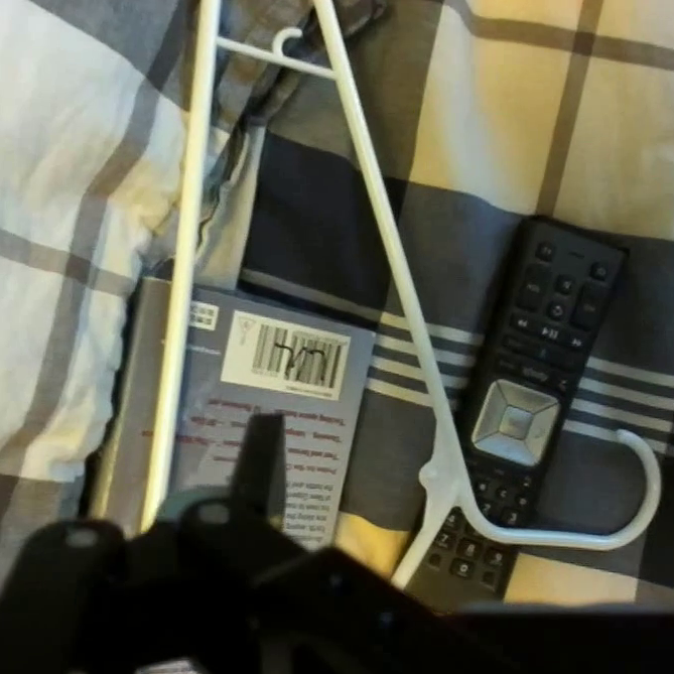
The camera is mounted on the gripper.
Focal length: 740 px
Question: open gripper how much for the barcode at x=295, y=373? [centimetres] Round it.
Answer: 2 centimetres.

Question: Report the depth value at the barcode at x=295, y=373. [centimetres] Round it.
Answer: 31 centimetres.

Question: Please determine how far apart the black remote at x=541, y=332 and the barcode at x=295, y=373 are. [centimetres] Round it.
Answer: 11 centimetres.

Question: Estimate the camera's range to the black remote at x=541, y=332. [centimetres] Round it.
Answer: 33 centimetres.

